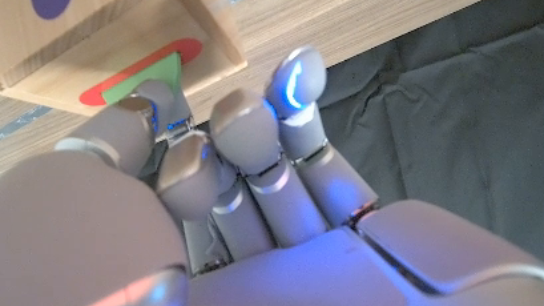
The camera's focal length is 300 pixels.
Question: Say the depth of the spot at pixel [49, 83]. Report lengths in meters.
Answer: 0.109

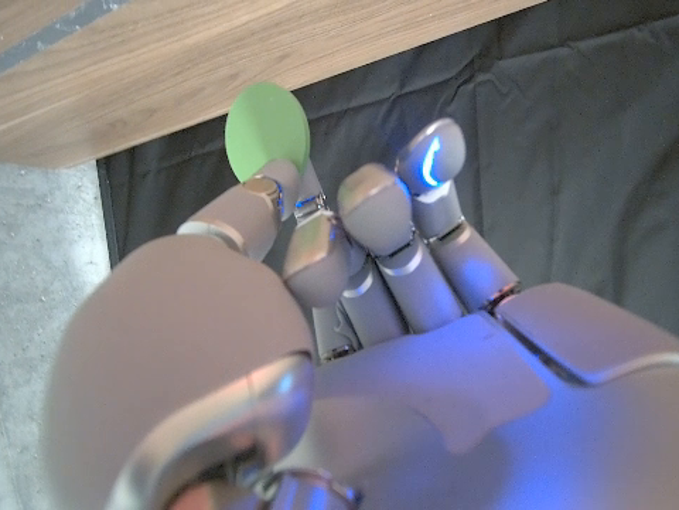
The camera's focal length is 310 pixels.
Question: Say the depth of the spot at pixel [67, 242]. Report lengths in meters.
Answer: 0.702

